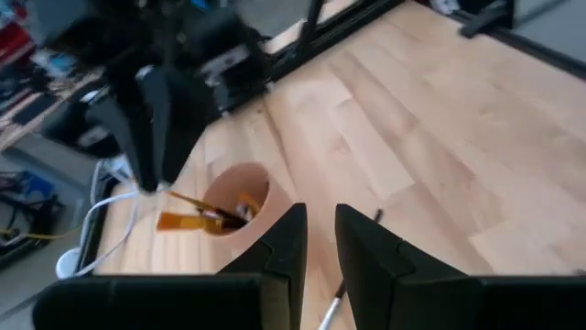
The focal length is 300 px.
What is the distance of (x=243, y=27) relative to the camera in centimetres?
20.5

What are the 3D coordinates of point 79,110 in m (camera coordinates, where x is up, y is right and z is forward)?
(0.044, -0.167, 0.227)

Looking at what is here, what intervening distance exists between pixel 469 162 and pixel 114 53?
34.1 centimetres

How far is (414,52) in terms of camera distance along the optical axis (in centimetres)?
45.4

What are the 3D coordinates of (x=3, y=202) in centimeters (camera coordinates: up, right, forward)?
(-27.2, -230.6, 231.7)

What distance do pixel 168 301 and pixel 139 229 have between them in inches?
21.59

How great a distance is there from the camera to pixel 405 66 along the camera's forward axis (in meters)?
0.45

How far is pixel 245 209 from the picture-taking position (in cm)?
26.7

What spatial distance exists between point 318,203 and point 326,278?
0.09 meters

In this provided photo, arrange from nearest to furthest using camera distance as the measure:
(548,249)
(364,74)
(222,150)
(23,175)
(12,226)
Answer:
(548,249)
(364,74)
(222,150)
(12,226)
(23,175)

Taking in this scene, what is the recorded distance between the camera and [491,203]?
0.921 ft

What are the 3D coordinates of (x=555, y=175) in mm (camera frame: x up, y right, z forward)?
(-7, 239, 269)

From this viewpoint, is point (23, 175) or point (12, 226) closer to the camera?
point (12, 226)

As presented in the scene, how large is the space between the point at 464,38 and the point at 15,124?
94.73 inches

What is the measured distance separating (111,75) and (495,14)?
48.1 cm

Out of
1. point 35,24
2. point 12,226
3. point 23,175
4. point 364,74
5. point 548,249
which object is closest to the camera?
point 35,24

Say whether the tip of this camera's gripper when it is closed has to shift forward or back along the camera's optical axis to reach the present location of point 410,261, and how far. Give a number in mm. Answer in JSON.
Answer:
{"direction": "back", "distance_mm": 46}

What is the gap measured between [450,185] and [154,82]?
0.29 m

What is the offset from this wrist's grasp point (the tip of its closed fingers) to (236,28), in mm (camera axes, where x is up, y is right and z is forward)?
(114, -50, 92)

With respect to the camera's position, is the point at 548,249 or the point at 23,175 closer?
the point at 548,249

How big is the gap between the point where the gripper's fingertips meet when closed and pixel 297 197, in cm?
28.5

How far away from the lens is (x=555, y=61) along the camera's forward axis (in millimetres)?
336

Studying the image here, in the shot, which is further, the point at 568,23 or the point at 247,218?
the point at 568,23

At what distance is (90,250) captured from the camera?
52.6 centimetres

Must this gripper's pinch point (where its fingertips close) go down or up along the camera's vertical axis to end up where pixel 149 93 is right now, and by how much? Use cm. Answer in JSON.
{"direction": "up", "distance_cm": 7.2}

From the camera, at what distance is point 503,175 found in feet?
0.95

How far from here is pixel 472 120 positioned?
0.34 metres
